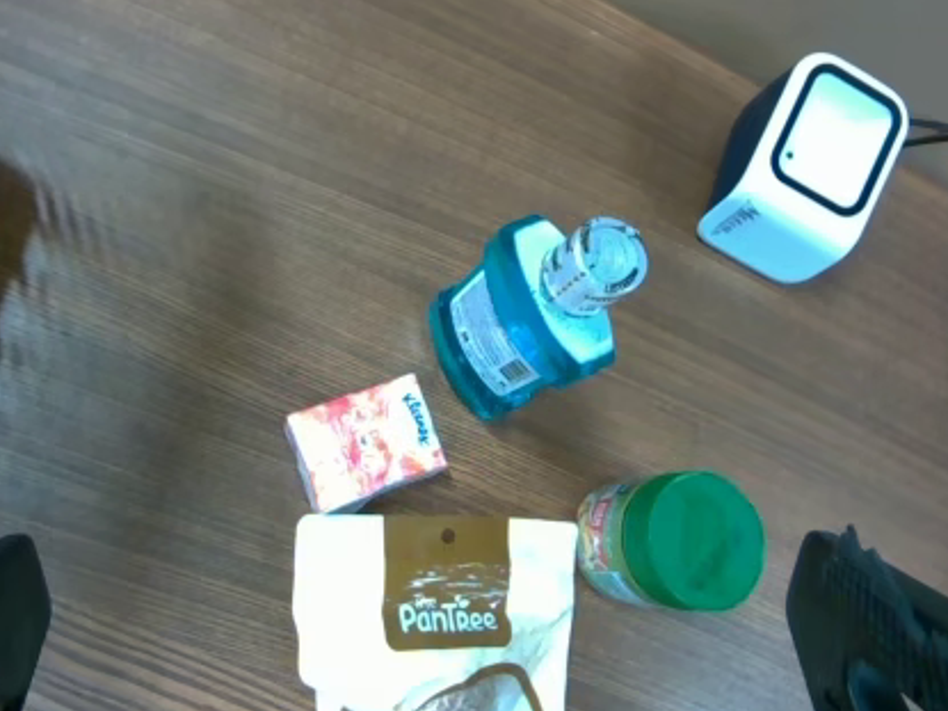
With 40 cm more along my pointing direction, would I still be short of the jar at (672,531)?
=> no
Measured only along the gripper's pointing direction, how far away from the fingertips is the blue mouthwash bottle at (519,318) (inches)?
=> 9 in more.
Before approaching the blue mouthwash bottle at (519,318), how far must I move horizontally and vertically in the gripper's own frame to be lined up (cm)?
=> The gripper should go 4 cm right and 7 cm down.
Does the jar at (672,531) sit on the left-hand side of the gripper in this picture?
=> no
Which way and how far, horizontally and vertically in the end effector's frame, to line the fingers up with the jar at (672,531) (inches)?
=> In the tool frame, pointing the fingers straight at the jar at (672,531) calls for a shift of 5 in right and 7 in down.
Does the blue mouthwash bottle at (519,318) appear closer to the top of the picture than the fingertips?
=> Yes.
